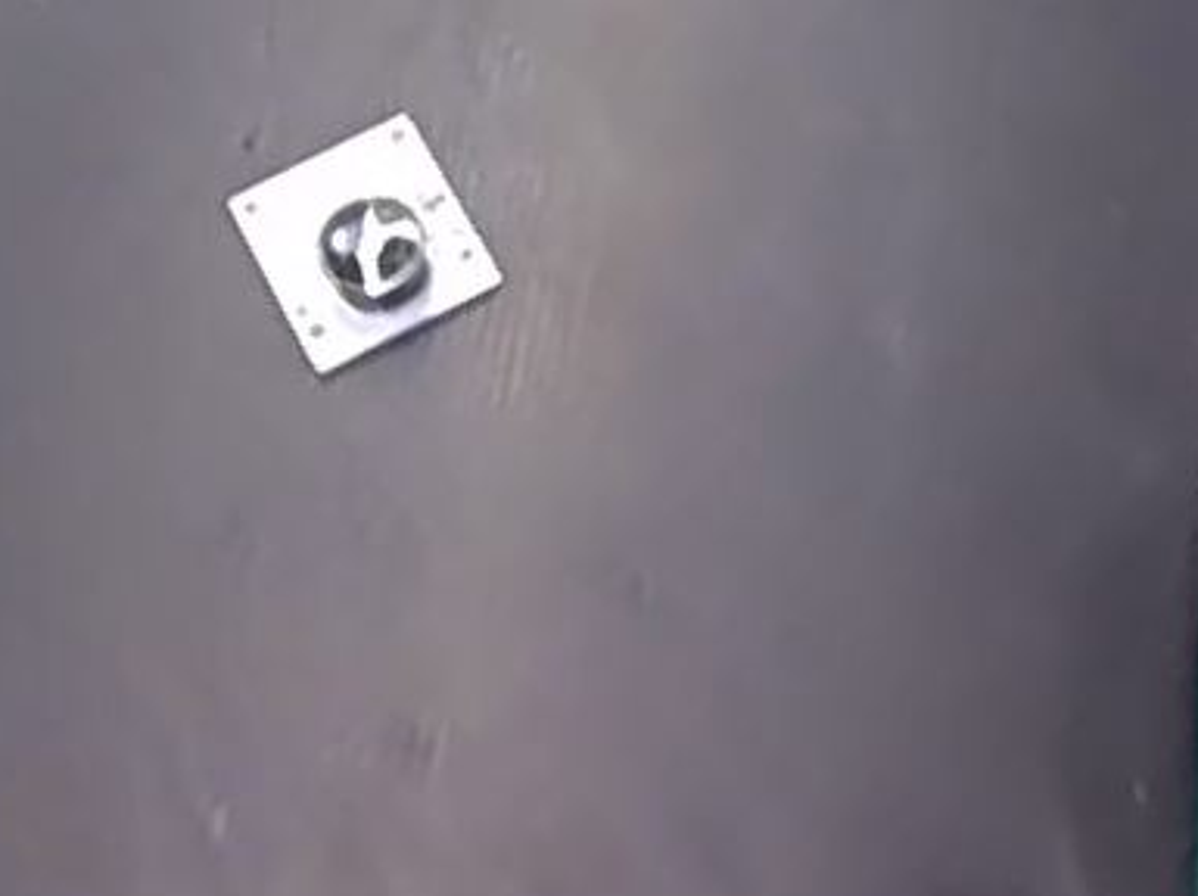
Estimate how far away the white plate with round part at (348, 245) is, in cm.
44.2
